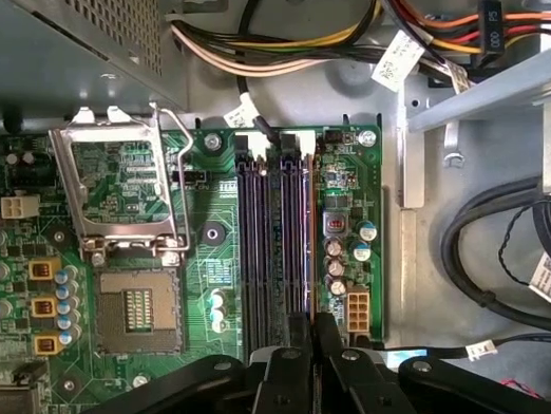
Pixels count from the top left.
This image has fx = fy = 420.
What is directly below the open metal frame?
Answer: The square CPU socket
How far would I have to move to get from the motherboard near (208,269) to the ram near (311,260) in a straight line, in centimeters?
Answer: 5.1
I want to know how far the ram near (311,260) is from the camera. Use centimeters.
Answer: 19.0
Say whether the point at (480,395) is located less than 20 centimeters from the camera that shot this. (Y/N)
Answer: Y
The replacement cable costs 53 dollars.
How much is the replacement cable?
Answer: The replacement cable costs 53 dollars.
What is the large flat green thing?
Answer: A computer motherboard
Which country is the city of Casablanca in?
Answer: Casablanca is in Morocco.
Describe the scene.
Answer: A robot gripper reaches into an open computer case with a green motherboard inside. The metal frame over the CPU socket is raised, and the gripper is at the long memory slots. Bundles of colored and black cables run along the top and right side.
